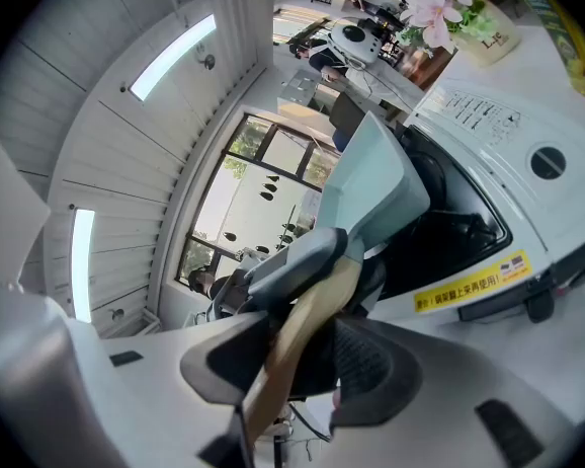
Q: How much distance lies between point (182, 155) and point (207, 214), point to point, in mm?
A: 1129 millimetres
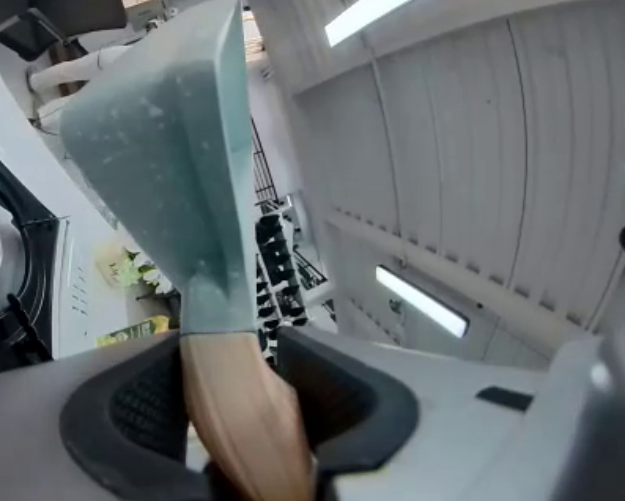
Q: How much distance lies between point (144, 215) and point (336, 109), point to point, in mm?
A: 3153 millimetres
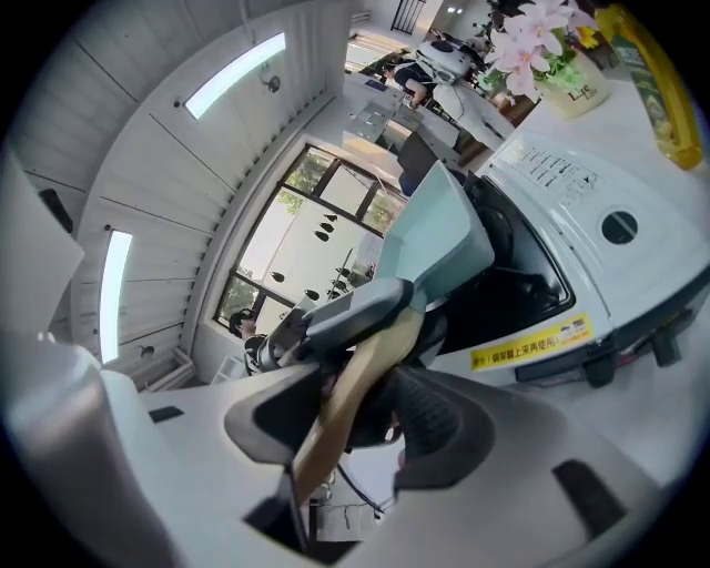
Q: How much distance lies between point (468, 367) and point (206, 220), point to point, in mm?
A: 2927 millimetres
